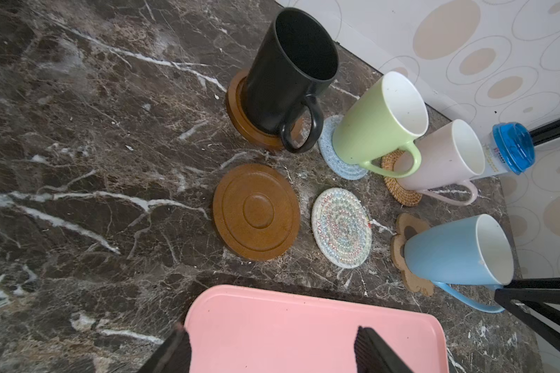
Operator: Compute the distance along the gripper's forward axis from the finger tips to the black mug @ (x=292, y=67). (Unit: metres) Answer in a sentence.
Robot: Depth-wise, along the approach, the black mug @ (x=292, y=67) lies in front of the fingers by 0.190 m.
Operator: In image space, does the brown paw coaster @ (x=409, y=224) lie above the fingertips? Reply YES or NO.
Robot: YES.
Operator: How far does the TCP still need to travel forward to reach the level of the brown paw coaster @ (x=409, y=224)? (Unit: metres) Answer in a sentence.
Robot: Along where the gripper points, the separation between its tips and the brown paw coaster @ (x=409, y=224) is 0.284 m.
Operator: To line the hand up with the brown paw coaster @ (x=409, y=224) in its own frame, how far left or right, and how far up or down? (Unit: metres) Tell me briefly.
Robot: Move 0.234 m right and 0.114 m down.
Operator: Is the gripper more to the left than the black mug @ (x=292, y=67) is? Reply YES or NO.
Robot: YES.
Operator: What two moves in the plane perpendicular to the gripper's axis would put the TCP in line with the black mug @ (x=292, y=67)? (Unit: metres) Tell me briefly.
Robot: Shift 0.019 m right and 0.100 m up.
